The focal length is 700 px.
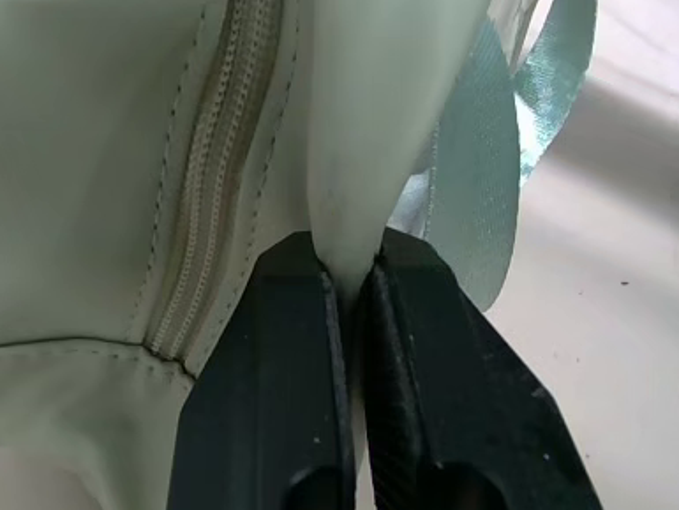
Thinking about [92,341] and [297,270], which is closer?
[297,270]

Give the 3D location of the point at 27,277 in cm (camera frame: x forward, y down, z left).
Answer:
(10.8, 0.4, 5.0)

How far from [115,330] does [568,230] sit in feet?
0.71

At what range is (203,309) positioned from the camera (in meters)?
0.11

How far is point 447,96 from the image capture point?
0.264 feet

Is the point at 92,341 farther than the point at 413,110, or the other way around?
the point at 92,341

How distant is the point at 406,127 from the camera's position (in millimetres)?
80

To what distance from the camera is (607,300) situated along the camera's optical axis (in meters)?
0.27

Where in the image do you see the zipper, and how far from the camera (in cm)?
(233, 108), 9.8 cm

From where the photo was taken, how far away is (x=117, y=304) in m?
0.12

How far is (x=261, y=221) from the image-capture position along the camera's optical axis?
0.10 meters

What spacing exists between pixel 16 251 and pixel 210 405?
57mm

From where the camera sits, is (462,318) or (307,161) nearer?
(462,318)

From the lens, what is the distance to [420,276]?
7.6 cm

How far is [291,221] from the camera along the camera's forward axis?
100 mm

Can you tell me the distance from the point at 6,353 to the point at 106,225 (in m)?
0.03

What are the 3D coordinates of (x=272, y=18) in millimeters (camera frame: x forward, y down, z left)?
(91, -32, 9)
